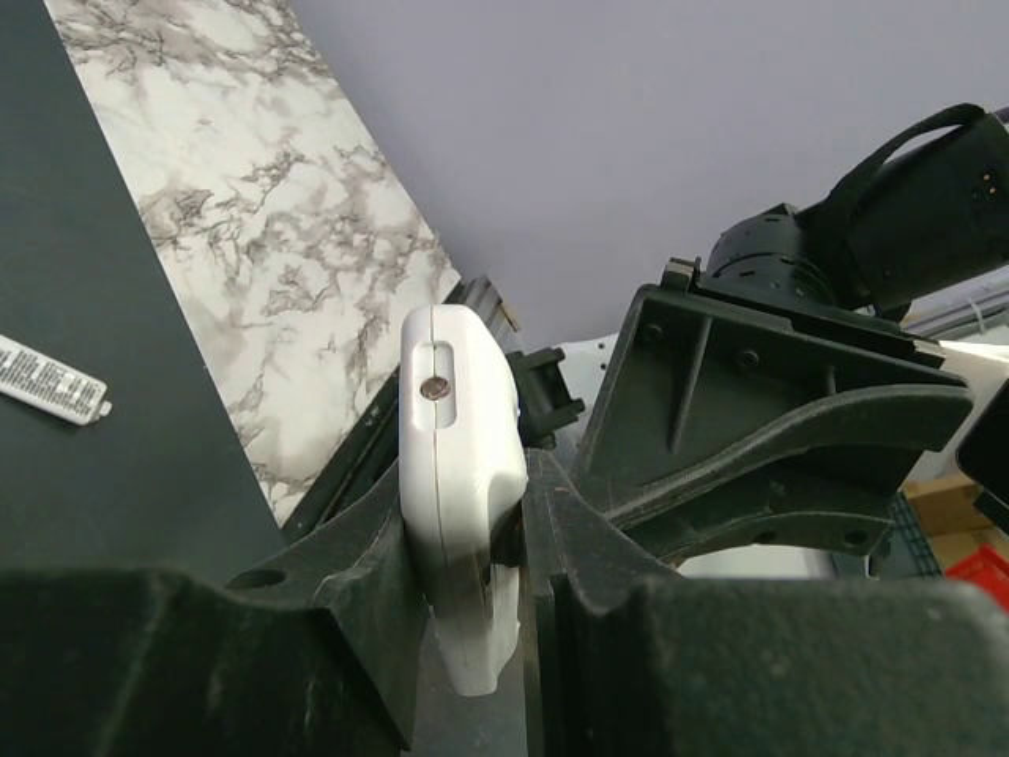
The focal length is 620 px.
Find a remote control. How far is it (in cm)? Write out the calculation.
Location: (457, 410)
Edges: (401, 500), (519, 500)
Span in the image = 519 - 401 = 118 px
Real span ≈ 2.0 cm
Depth = focal length · real span / span in the image = 620 · 2.0 / 118 = 10.5 cm
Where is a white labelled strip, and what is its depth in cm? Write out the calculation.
Location: (49, 379)
Edges: (38, 409), (59, 363)
Span in the image = √((59 - 38)² + (409 - 363)²) = 51 px
Real span ≈ 2.3 cm
Depth = focal length · real span / span in the image = 620 · 2.3 / 51 = 28.0 cm
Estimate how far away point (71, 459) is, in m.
0.274
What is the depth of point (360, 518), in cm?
10.0
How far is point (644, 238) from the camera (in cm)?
75.2
